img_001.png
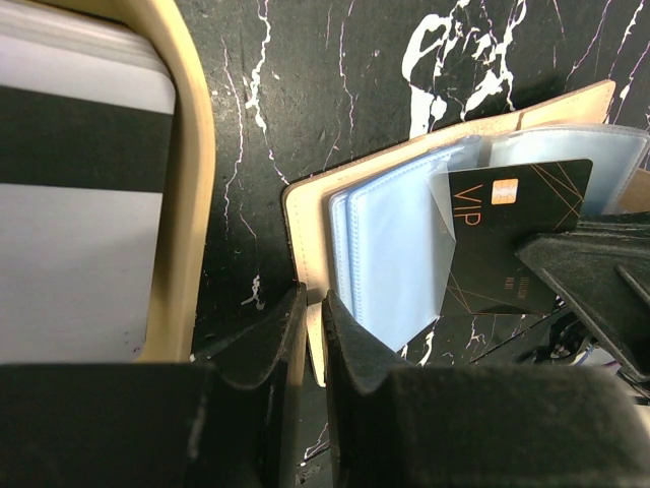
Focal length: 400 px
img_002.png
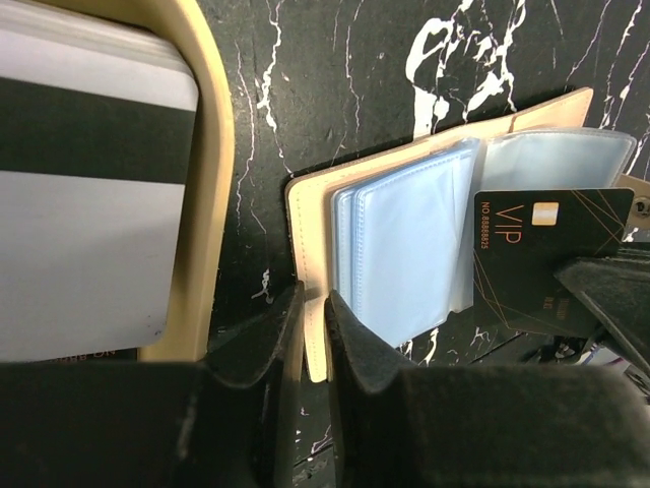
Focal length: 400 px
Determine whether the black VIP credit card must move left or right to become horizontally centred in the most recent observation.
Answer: left
